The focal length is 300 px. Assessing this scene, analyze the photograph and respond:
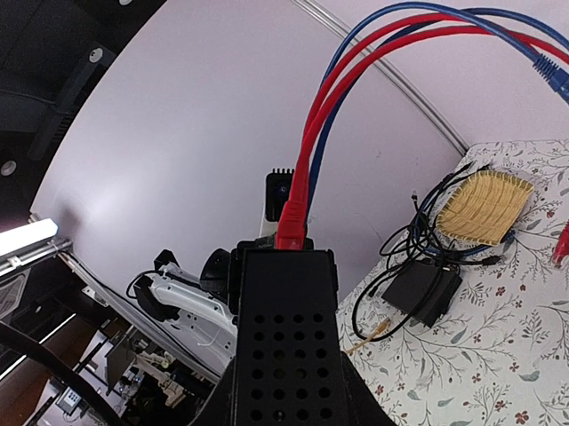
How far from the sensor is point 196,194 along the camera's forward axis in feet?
2.560

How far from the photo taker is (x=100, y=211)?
0.779 meters

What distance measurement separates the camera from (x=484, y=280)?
0.406 m

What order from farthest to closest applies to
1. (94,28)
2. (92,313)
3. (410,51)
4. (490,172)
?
(94,28)
(92,313)
(410,51)
(490,172)

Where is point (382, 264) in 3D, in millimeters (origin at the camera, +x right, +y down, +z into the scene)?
(243, 134, 728)

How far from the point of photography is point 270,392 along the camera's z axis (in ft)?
0.204

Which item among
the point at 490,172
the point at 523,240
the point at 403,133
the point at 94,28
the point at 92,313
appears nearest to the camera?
the point at 523,240

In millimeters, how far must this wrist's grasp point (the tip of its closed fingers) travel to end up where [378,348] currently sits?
500

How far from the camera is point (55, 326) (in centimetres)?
405.4

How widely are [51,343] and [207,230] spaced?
5.347 meters

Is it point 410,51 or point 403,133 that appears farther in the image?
point 403,133

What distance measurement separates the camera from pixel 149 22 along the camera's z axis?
2.258 ft

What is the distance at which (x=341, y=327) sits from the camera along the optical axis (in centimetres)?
67.7

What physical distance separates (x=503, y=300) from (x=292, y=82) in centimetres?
67.9

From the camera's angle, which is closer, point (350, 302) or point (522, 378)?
point (522, 378)

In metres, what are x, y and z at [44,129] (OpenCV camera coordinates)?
(-2.233, -0.763, 2.107)

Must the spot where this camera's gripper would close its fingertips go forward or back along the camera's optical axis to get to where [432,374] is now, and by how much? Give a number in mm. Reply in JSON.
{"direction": "forward", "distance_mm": 271}

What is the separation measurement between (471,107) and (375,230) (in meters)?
0.413

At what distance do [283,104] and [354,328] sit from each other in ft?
1.876

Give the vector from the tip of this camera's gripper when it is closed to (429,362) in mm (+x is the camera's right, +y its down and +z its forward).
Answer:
(217, 177, 292)

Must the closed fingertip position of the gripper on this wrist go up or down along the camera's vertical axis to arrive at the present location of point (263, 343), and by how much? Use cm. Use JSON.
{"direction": "up", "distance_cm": 1.9}

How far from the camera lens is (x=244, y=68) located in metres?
0.730

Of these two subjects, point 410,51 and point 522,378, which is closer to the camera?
point 522,378

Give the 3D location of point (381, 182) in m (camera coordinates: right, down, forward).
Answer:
(0.259, -0.079, 0.790)

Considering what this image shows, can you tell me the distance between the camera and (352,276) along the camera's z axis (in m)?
0.826

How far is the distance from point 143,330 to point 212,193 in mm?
484

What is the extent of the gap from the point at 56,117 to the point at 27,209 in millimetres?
1200
